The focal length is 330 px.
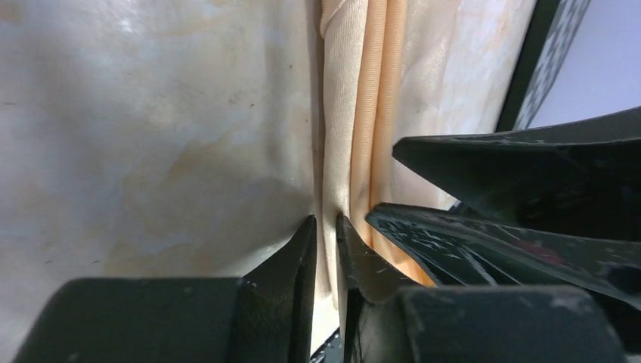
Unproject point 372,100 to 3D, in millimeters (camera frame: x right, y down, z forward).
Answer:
(18, -31, 128)

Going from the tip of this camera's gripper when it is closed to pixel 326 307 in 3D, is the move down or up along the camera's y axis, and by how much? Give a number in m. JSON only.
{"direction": "down", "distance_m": 0.062}

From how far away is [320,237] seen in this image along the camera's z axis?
6.53 inches

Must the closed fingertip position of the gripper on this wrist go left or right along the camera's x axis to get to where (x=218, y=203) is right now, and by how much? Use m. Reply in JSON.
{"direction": "left", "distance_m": 0.034}

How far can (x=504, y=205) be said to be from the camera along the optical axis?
152mm

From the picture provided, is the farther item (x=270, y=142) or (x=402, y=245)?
(x=402, y=245)

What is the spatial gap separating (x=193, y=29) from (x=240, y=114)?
0.027m

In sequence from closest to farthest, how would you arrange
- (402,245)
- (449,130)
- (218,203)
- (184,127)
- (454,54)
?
(184,127) < (218,203) < (402,245) < (454,54) < (449,130)

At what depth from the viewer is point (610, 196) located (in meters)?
0.127

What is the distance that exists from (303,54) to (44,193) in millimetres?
77

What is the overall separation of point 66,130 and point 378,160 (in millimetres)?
112

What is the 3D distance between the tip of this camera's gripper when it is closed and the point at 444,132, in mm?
160

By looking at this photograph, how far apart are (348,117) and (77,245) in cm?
8.9

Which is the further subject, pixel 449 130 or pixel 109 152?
pixel 449 130

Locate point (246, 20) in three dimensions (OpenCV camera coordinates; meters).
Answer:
(-0.021, -0.042, 0.085)

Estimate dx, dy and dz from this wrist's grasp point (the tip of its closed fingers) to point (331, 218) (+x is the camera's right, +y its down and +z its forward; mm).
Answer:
(3, -3, 0)

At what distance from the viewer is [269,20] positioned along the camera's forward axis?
90 mm

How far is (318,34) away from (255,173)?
0.051m

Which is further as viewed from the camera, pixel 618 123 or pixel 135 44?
pixel 618 123

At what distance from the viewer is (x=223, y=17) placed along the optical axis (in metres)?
0.080

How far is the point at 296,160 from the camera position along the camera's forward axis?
12.6 centimetres

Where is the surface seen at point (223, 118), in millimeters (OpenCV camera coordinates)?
(-29, -18, 92)

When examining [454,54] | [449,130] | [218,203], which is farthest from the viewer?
[449,130]

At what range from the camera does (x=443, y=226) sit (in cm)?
11.5

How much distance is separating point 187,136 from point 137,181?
1.6 centimetres

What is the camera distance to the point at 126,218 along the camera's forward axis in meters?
0.081

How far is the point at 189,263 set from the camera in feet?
0.340
